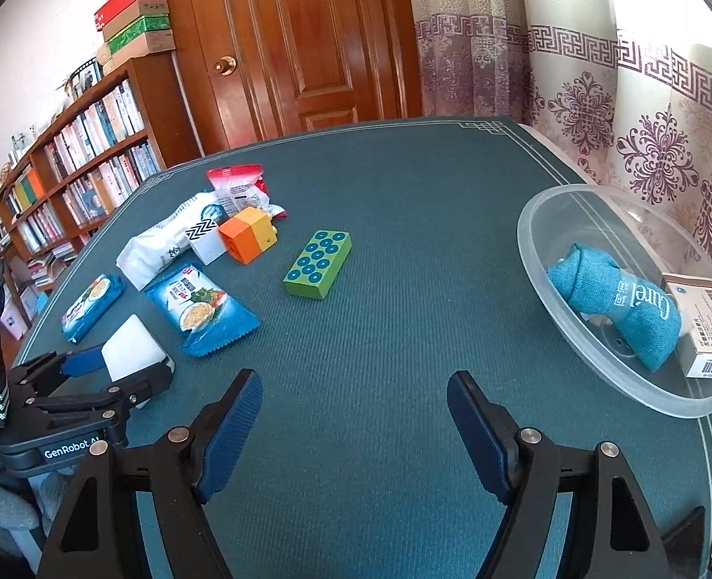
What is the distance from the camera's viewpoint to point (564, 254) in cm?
19.5

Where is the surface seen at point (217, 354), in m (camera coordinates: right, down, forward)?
(-0.092, 0.043, 0.183)

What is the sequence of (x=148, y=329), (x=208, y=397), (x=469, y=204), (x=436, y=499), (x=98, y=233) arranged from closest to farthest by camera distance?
(x=436, y=499) → (x=208, y=397) → (x=148, y=329) → (x=469, y=204) → (x=98, y=233)

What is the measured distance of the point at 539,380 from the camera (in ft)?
0.45

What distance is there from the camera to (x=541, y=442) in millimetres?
65

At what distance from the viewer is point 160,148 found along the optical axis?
73.5cm

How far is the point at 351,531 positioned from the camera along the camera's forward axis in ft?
0.34

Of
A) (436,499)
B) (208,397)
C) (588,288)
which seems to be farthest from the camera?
(208,397)

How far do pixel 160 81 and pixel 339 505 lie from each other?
3.767 ft

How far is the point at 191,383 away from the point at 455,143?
41.2cm

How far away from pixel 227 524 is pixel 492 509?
127mm

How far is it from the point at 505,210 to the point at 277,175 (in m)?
0.27

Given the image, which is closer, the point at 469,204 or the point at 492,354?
the point at 492,354

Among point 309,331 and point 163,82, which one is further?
point 163,82

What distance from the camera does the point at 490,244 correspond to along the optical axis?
219mm

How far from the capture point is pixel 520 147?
350 millimetres

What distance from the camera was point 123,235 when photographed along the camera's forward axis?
0.35 meters

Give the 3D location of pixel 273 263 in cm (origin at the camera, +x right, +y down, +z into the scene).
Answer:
(-6.7, -2.1, 24.0)

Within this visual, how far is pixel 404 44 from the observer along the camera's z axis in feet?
2.32

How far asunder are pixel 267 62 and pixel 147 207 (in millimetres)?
690

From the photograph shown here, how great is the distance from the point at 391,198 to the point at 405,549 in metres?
0.27

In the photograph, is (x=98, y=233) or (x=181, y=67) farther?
(x=181, y=67)

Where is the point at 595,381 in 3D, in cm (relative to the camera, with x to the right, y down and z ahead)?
(13.6, 5.2, 12.6)
